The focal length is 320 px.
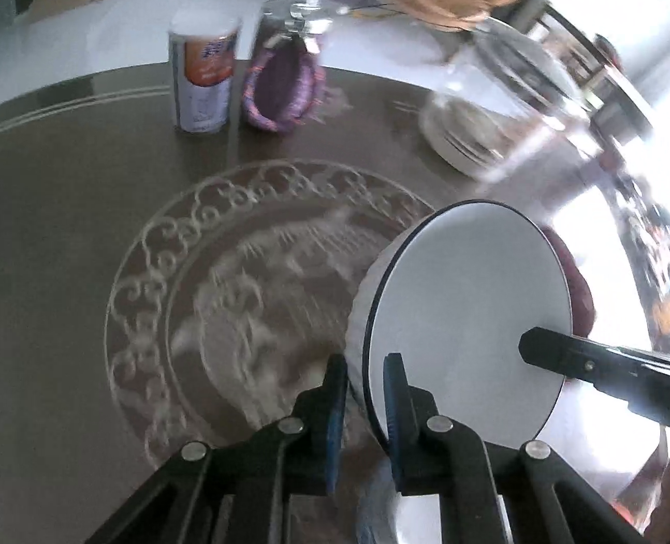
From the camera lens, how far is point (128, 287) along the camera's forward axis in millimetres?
215

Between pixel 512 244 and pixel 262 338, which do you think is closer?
pixel 512 244

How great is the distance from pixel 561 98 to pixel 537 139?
76mm

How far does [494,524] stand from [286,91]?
308 mm

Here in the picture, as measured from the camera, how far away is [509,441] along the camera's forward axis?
119 millimetres

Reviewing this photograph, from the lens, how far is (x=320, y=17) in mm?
201

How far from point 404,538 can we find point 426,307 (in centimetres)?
14.9

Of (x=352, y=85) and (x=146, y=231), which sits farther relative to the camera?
(x=352, y=85)

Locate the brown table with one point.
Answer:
(49, 237)

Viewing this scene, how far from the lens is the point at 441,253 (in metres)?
0.14

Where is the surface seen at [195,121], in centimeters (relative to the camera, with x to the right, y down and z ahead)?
(-13.9, -14.7, 26.6)

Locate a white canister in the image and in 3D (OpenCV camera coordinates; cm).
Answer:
[203, 73], at (-11.5, -16.7, 21.5)

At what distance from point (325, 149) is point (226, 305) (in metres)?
0.19

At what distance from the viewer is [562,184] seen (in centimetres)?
46.2

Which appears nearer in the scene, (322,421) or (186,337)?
(322,421)

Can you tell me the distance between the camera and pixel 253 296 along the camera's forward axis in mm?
243

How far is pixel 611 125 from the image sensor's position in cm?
192.4

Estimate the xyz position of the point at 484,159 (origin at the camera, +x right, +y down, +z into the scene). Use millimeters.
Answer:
(179, -139, 341)

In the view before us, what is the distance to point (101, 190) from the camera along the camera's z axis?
23.4 centimetres
